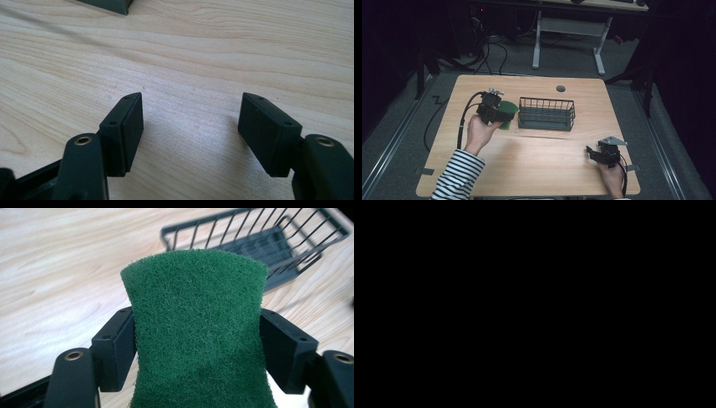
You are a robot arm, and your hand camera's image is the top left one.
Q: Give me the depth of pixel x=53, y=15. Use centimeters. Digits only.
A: 15.8
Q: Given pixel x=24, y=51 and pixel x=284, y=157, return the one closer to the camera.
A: pixel x=284, y=157
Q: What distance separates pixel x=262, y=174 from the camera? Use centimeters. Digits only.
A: 9.5
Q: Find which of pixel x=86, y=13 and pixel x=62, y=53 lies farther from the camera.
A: pixel x=86, y=13
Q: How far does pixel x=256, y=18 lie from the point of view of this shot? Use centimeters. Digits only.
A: 15.7
